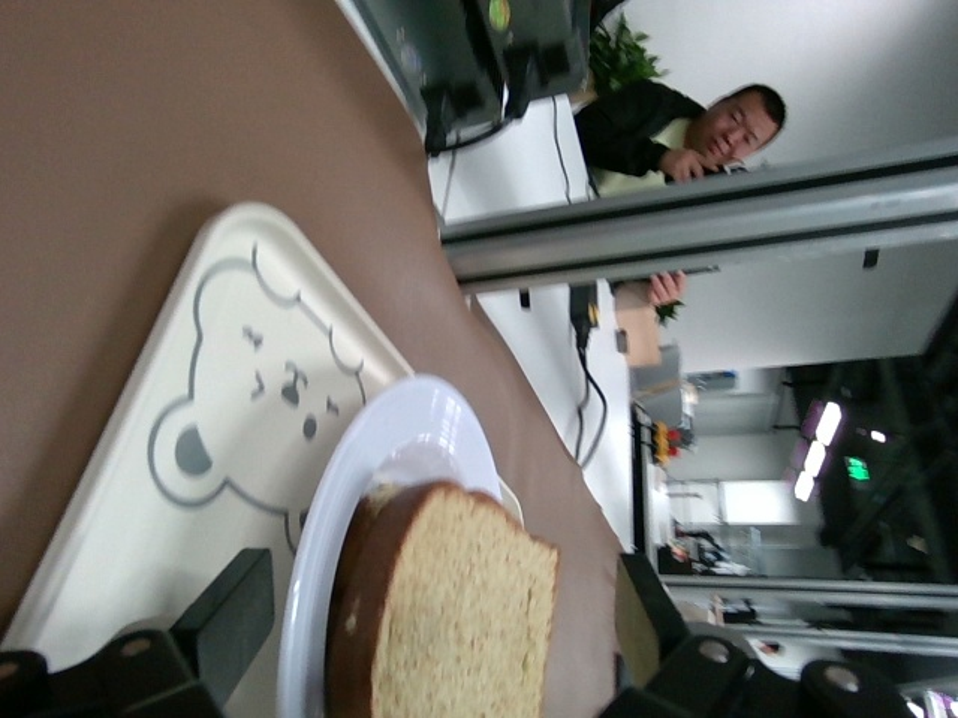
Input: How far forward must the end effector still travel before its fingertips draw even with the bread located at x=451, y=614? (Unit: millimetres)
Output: 55mm
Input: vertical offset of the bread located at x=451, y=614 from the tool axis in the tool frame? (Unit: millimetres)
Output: down by 38mm
